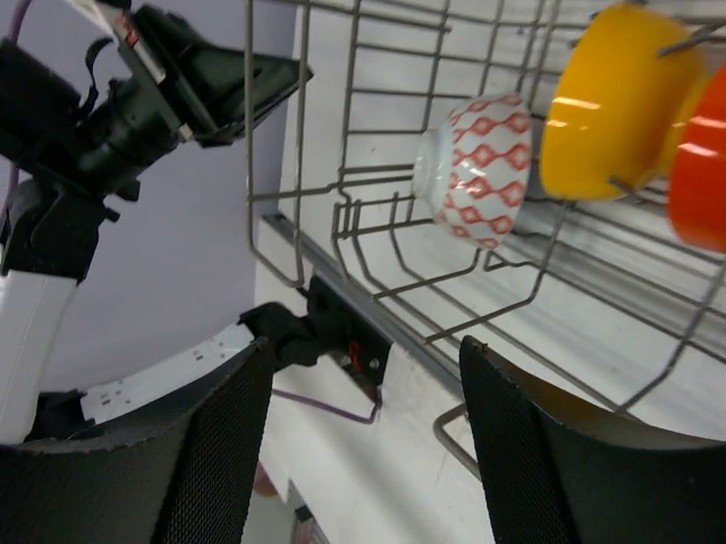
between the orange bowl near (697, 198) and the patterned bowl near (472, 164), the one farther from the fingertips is the patterned bowl.
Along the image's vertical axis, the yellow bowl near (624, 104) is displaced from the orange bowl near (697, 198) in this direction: up.
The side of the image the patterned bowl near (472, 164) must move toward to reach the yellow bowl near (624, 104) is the right.
